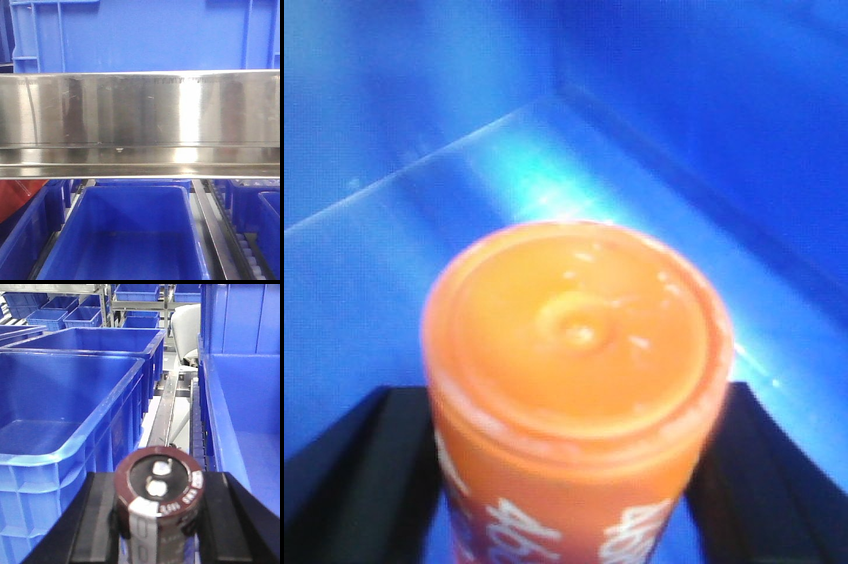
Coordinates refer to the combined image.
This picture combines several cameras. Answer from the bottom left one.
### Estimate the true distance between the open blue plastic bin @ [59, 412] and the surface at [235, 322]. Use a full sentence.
The distance separating the open blue plastic bin @ [59, 412] and the surface at [235, 322] is roughly 417 millimeters.

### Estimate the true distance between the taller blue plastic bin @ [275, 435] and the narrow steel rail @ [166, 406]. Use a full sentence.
The distance separating the taller blue plastic bin @ [275, 435] and the narrow steel rail @ [166, 406] is roughly 265 millimeters.

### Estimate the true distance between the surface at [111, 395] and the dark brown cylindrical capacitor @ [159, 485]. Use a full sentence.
The distance separating the surface at [111, 395] and the dark brown cylindrical capacitor @ [159, 485] is roughly 284 millimeters.

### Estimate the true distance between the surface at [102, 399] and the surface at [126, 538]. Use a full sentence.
The distance separating the surface at [102, 399] and the surface at [126, 538] is roughly 549 millimeters.

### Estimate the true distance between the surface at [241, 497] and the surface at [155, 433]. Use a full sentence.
The distance separating the surface at [241, 497] and the surface at [155, 433] is roughly 495 millimeters.

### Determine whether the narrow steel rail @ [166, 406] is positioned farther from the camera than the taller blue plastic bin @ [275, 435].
Yes.

